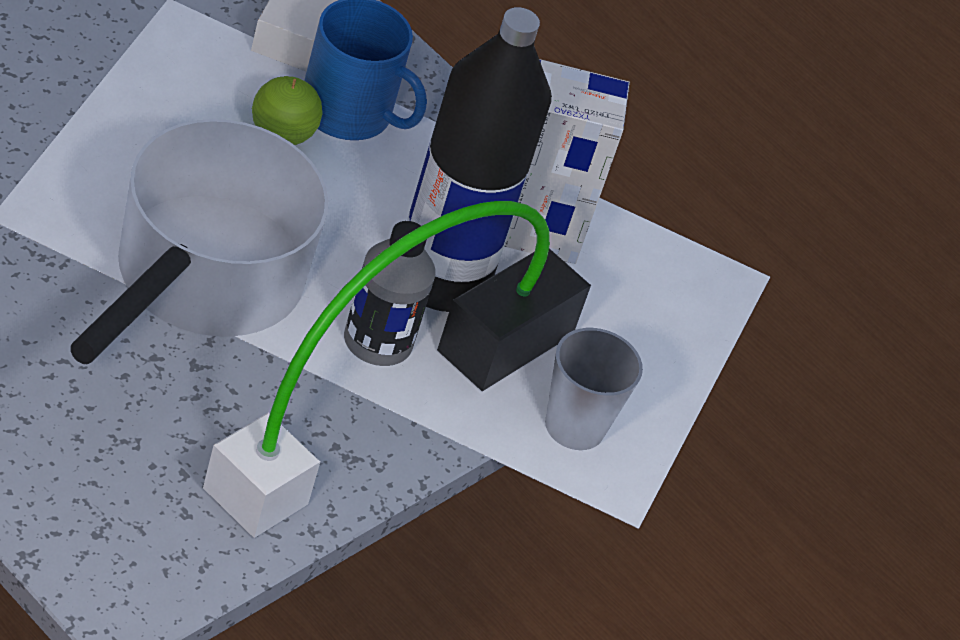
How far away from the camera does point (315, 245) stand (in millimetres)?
2733

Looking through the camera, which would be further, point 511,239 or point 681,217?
point 681,217

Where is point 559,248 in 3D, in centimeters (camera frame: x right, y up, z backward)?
(7.1, 6.4, -288.1)

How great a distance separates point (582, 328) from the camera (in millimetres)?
2721

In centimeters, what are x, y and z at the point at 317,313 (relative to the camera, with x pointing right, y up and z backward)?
(-14.1, 0.6, -278.4)

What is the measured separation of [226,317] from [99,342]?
0.652ft

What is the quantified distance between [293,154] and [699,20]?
1716 millimetres

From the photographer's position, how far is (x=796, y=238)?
4.162 meters

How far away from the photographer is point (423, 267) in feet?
8.846

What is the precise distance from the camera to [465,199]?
8.914 feet

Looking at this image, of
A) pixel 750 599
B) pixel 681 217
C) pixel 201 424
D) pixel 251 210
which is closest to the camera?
pixel 201 424

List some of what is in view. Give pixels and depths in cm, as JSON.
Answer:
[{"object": "cup", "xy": [590, 386], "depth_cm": 276.1}, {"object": "mug", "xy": [362, 69], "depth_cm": 287.1}]

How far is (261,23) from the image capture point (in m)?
2.960

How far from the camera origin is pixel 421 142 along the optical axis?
2.956 meters

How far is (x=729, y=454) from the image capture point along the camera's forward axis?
12.737ft

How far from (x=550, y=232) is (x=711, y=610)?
0.963 meters

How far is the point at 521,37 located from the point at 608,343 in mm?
284

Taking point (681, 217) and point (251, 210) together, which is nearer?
point (251, 210)
